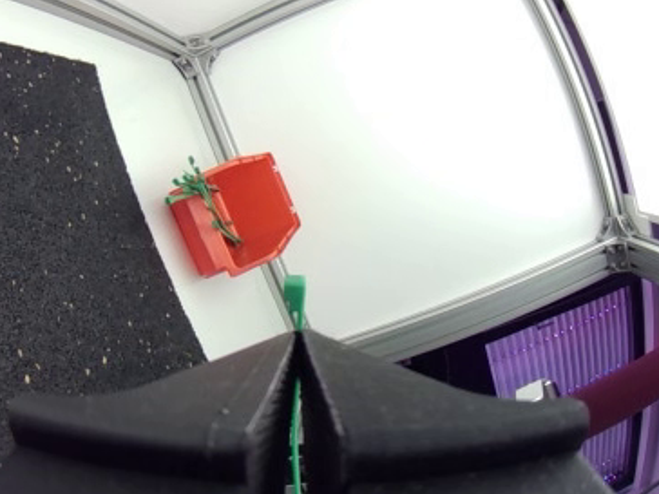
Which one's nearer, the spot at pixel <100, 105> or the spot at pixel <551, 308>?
The spot at pixel <100, 105>
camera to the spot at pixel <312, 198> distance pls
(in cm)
83.8 cm
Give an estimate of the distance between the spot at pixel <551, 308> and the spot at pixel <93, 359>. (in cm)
279.7 cm
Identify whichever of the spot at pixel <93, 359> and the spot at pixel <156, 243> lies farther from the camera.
The spot at pixel <156, 243>
